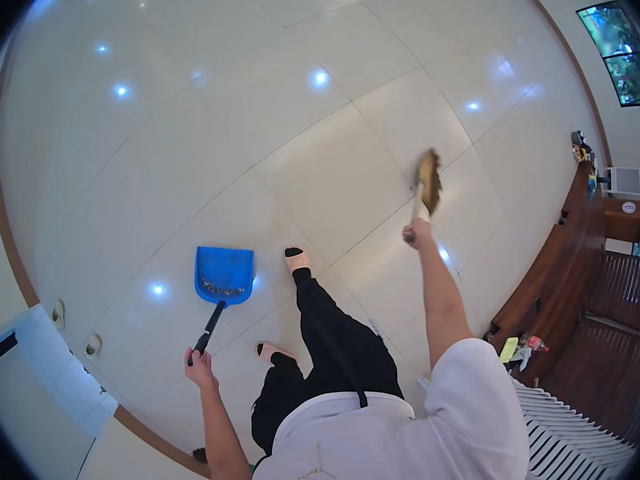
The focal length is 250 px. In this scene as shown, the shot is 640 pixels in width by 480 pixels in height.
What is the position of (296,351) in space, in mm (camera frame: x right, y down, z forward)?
(-124, 574, 1164)

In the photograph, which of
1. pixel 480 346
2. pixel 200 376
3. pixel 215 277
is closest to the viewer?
pixel 480 346

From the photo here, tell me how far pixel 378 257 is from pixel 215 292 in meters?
0.83

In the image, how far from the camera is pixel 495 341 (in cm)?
141.2

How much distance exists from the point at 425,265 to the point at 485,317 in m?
1.51

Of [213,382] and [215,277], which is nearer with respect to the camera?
[213,382]

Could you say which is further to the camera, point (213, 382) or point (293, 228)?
point (293, 228)

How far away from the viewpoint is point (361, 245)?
1.22m

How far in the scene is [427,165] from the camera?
1192 mm

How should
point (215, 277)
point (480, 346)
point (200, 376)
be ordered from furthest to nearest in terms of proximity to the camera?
point (215, 277) > point (200, 376) > point (480, 346)

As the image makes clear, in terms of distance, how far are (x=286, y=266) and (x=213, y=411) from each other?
805 mm

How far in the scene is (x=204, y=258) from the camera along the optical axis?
102.9 centimetres

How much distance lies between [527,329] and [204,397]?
2.17 meters

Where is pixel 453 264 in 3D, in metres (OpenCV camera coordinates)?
(0.832, 0.158, 1.368)

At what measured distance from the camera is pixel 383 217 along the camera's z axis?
3.921ft

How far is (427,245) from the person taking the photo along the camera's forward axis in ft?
1.68

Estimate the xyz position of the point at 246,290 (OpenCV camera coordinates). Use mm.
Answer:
(-331, 227, 1049)

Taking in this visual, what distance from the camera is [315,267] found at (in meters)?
1.19

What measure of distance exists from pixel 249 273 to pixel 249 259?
63mm

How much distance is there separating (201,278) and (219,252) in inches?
5.95

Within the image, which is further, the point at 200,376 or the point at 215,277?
the point at 215,277

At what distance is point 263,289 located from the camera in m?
1.16

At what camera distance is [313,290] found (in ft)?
3.08
